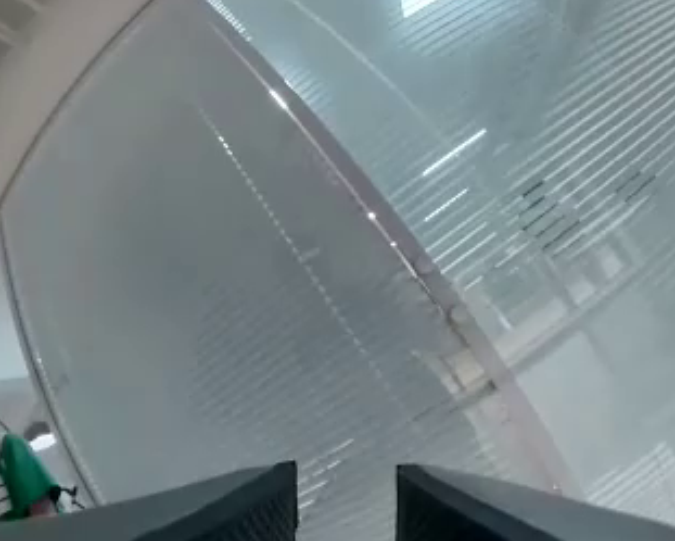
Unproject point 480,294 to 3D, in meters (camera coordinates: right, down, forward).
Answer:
(0.213, 0.033, 0.463)

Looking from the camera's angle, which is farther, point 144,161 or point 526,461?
point 144,161

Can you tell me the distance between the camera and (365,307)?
515mm

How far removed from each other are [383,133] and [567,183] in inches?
12.04

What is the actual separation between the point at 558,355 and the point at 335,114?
1.771ft

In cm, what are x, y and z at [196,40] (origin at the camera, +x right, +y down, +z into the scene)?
(-34.4, -57.2, 69.6)

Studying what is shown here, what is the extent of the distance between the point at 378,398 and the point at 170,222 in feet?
1.783

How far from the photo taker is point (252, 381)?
0.563 meters

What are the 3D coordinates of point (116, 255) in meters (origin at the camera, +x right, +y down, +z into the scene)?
(-0.523, -0.044, 0.697)

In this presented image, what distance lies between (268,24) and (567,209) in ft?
2.290

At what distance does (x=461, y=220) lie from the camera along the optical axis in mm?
484

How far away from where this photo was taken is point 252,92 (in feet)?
2.032

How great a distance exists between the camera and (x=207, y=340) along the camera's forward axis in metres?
0.599

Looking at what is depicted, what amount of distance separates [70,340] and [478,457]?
39.01 inches

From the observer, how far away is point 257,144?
1.986 ft

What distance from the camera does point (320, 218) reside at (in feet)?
1.809

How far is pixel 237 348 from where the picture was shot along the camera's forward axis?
0.578 metres

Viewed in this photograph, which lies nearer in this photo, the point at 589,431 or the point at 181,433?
the point at 589,431

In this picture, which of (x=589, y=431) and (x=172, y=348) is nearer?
(x=589, y=431)

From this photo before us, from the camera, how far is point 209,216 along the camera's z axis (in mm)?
624

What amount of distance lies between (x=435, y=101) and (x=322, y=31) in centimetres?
28.7
